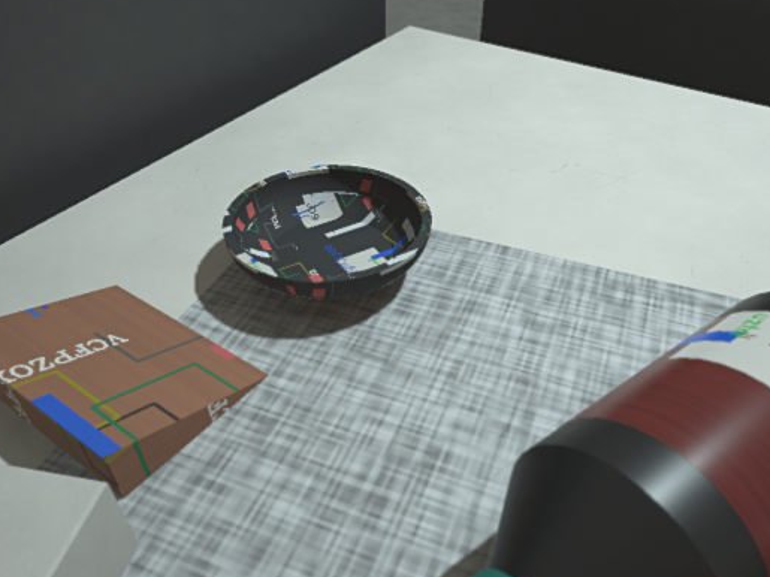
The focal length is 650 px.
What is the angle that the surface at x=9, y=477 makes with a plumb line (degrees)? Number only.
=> 90
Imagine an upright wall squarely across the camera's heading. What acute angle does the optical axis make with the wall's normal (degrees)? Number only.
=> 39
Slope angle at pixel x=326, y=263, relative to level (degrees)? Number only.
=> 0
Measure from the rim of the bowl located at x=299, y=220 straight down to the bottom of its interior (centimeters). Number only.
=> 1.8
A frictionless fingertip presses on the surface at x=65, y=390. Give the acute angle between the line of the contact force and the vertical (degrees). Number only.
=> 18
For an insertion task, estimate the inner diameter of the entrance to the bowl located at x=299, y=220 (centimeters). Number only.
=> 7.5
